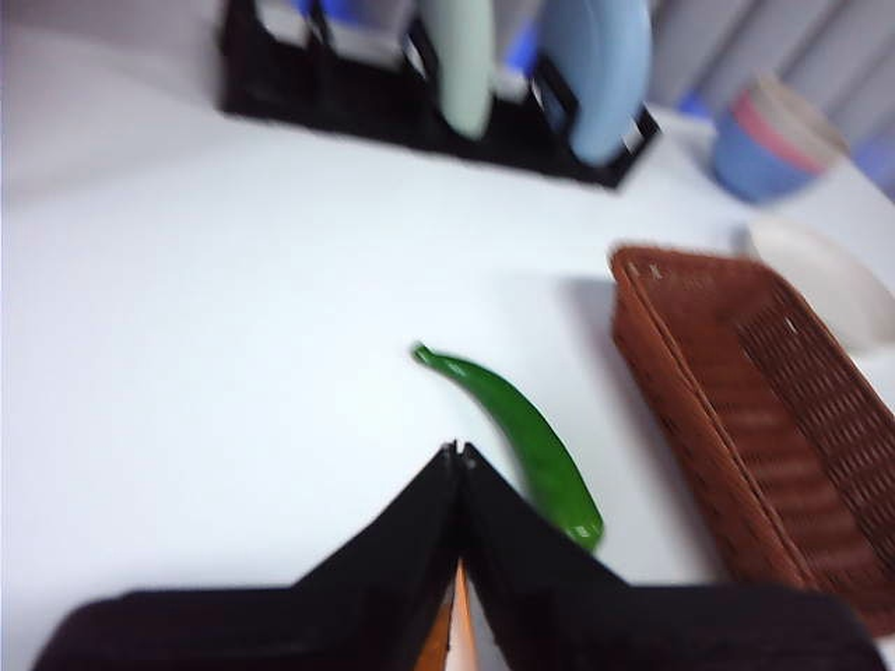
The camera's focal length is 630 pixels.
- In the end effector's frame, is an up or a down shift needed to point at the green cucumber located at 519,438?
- down
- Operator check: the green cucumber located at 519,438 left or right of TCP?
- right
